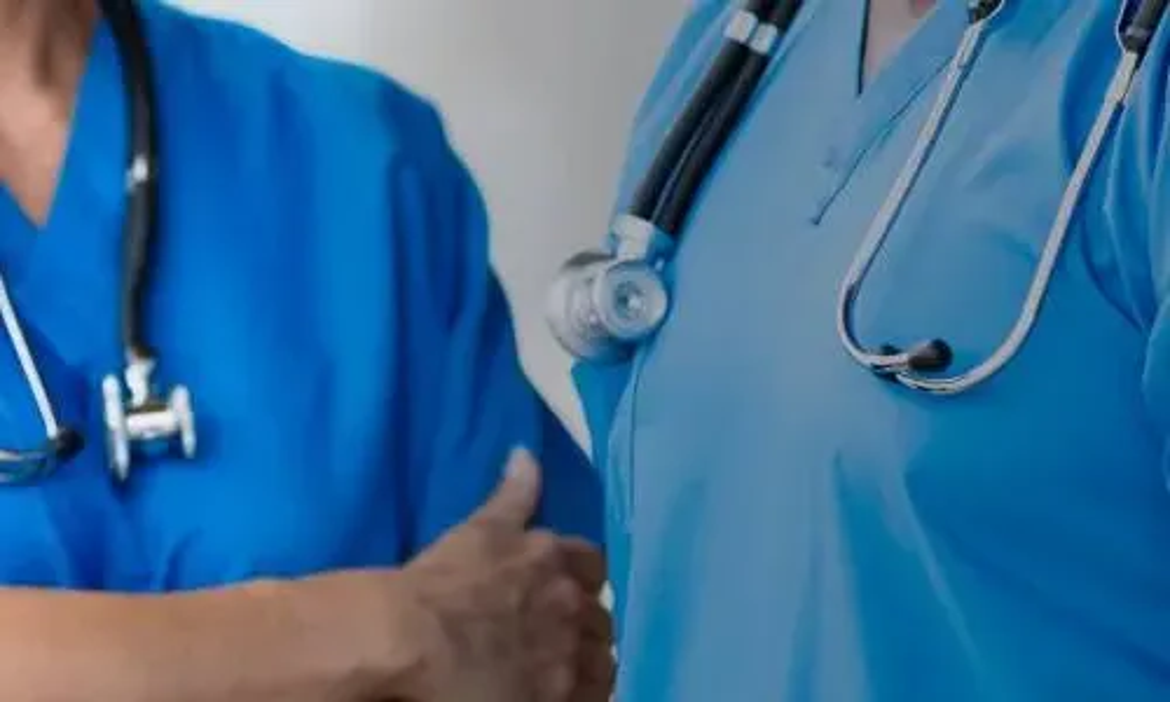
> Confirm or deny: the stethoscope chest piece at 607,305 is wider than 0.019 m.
Yep
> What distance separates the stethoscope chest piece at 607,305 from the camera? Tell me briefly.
Along the camera's viewing axis, the stethoscope chest piece at 607,305 is 1.23 m out.
